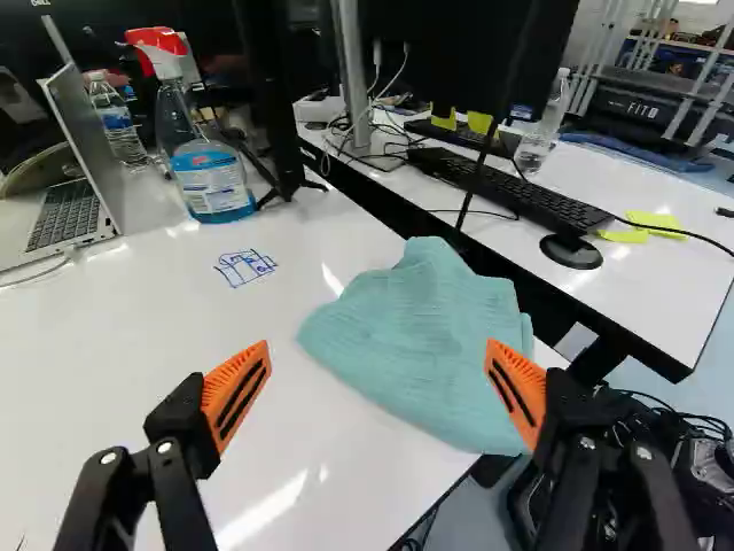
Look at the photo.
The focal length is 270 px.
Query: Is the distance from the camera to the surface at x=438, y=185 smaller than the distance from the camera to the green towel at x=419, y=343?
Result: No
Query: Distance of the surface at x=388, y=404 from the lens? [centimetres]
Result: It's about 25.8 centimetres away.
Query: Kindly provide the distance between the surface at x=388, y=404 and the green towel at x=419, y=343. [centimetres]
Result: 6.7 centimetres
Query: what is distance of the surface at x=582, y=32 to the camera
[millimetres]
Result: It's 3214 millimetres away.
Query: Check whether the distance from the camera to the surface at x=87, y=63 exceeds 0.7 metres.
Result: Yes
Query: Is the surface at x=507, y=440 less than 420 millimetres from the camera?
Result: Yes
